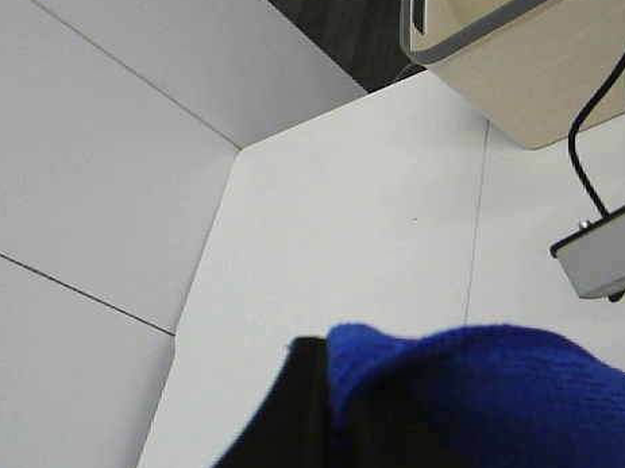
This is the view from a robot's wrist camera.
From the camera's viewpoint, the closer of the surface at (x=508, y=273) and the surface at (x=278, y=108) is the surface at (x=508, y=273).
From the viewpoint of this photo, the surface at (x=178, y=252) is 121.6 cm away.
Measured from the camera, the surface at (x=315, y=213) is 105.2 cm away.
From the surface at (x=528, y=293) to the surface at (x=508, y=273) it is 3.8 cm.
